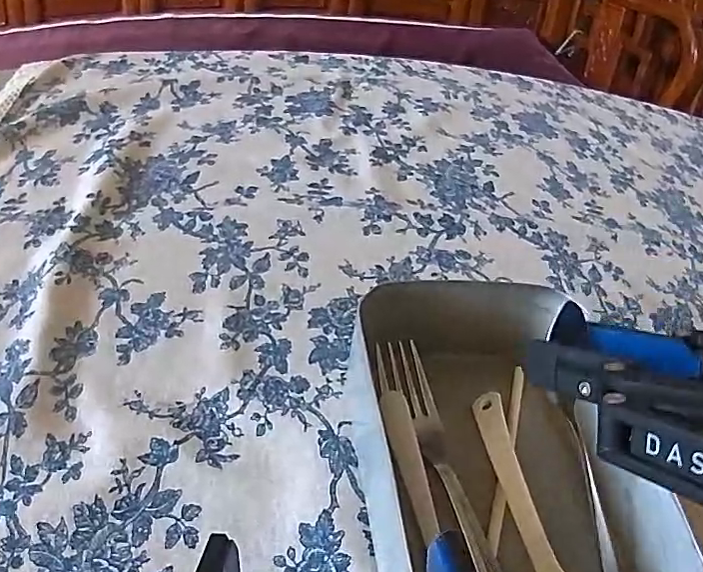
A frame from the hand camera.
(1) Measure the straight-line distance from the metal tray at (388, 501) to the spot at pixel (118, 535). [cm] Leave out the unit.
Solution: 11.9
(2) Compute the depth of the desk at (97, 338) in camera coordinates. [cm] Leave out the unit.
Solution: 31.9
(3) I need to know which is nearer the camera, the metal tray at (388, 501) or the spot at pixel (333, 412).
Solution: metal tray at (388, 501)
